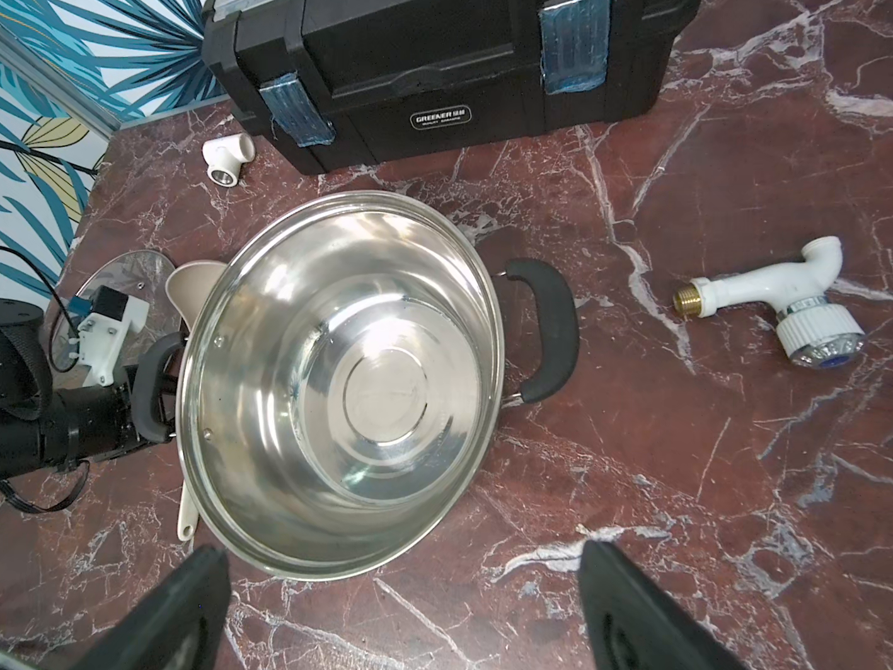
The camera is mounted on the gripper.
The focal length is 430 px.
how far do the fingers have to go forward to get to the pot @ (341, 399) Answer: 0.281 meters
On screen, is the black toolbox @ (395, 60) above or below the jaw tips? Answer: above
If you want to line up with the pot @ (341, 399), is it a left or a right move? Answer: left
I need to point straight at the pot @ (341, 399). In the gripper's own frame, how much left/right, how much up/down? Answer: left 0.061 meters, down 0.164 meters
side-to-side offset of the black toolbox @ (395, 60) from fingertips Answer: left 0.007 meters
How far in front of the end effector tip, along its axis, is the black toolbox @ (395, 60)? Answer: 0.353 meters
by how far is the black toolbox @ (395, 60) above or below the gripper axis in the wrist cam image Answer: up 0.111 meters
